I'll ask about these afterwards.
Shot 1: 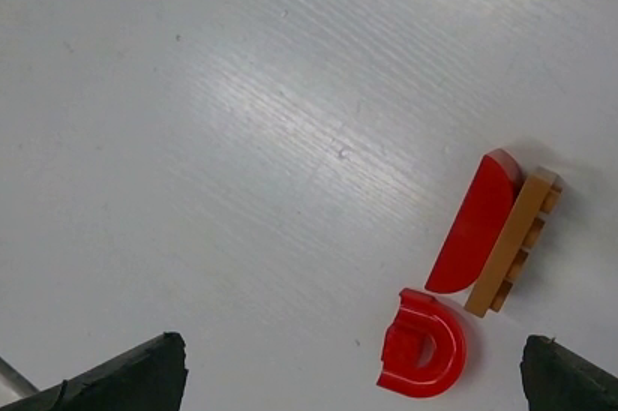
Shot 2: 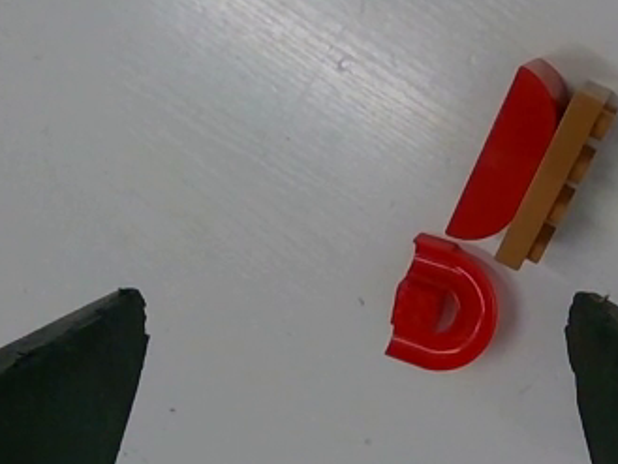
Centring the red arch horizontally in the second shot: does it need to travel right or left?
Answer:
left
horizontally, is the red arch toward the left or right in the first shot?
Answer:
right
